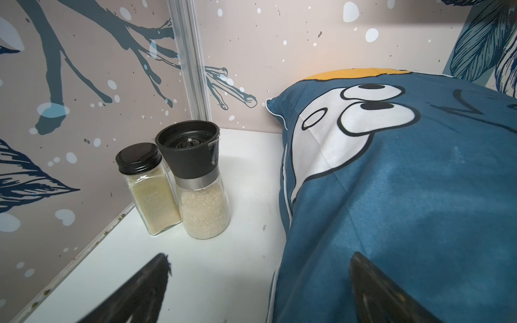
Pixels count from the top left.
Question: Break down the path from the hand to the dark blue pillowcase @ (405, 196) into its three gripper-frame parts. In meters, please. Round it.
Answer: right 0.09m, then up 0.02m, then forward 0.02m

Question: What's the lateral misalignment of the grinder @ (198, 182) relative to the jaws? In meters, please. Round it.
Answer: left 0.06m

Question: Which side of the fingers is the spice jar @ (148, 190) on, and how far over? In meters, please. Round it.
Answer: left 0.12m

